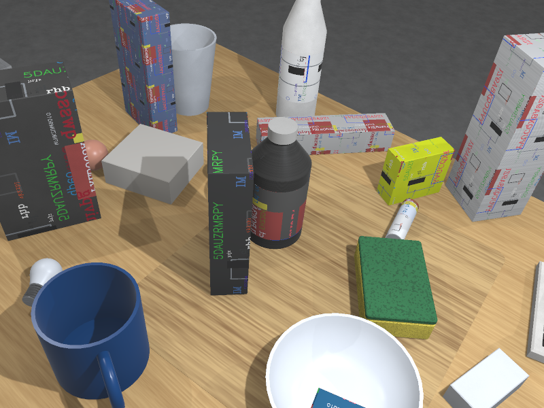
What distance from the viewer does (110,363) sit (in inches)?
15.87

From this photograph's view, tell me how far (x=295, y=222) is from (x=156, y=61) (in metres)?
0.28

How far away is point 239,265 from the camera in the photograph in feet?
1.69

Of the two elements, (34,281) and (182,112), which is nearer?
(34,281)

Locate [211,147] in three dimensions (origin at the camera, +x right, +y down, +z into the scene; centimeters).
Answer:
(-5.3, -5.0, 45.5)

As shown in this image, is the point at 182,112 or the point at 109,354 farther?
the point at 182,112

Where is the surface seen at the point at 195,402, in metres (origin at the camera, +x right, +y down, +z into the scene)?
(-0.068, 0.176, 0.461)

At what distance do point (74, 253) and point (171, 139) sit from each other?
0.19m

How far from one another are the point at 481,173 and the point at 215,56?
513 mm

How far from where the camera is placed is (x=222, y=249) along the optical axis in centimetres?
49.6

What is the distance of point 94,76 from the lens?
8.097ft

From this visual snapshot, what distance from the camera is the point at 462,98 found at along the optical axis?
2549 mm

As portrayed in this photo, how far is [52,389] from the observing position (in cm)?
46.0

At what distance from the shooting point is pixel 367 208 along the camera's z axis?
0.66 metres

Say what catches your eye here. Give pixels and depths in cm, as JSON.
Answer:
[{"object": "battery", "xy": [403, 219], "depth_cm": 61.7}, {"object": "box", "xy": [338, 132], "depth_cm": 71.2}, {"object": "cup", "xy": [192, 66], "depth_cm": 71.7}]

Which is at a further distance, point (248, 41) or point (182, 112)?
point (248, 41)

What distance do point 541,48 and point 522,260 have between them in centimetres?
24.0

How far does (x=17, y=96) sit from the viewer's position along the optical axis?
48.1 centimetres
